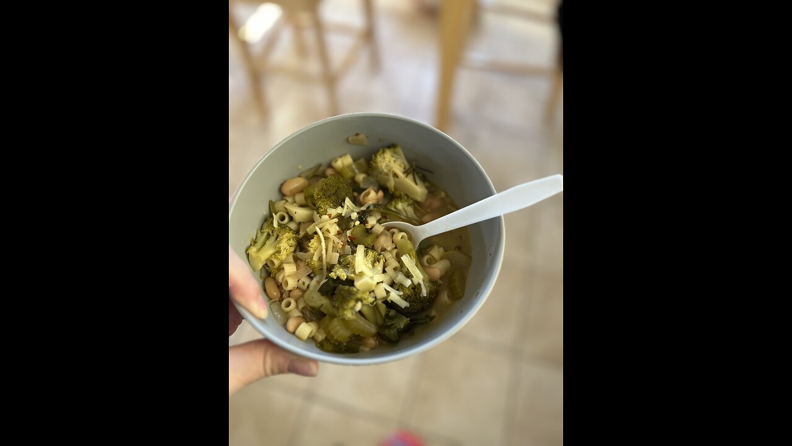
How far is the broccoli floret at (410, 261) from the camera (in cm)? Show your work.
Opposite edges: (406, 238), (401, 313)
True size: about 4.5 cm
Size in the image = sqrt((406 - 401)^2 + (313 - 238)^2) = 75 px
Focal length: about 520 px
Distance from the camera = focal length * true size / size in the image = 520 * 4.5 / 75 = 31.2 cm
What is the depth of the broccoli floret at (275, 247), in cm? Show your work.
Opposite edges: (289, 225), (254, 271)
True size: about 3.6 cm
Size in the image = sqrt((289 - 254)^2 + (271 - 225)^2) = 58 px
Distance from the camera = focal length * true size / size in the image = 520 * 3.6 / 58 = 32.3 cm
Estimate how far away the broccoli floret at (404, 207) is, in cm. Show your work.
Opposite edges: (391, 200), (419, 220)
True size: about 2.2 cm
Size in the image = sqrt((419 - 391)^2 + (220 - 200)^2) = 34 px
Distance from the camera = focal length * true size / size in the image = 520 * 2.2 / 34 = 33.6 cm
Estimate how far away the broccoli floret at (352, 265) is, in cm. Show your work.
Opposite edges: (328, 273), (382, 265)
True size: about 3.2 cm
Size in the image = sqrt((382 - 328)^2 + (273 - 265)^2) = 55 px
Distance from the camera = focal length * true size / size in the image = 520 * 3.2 / 55 = 30.3 cm
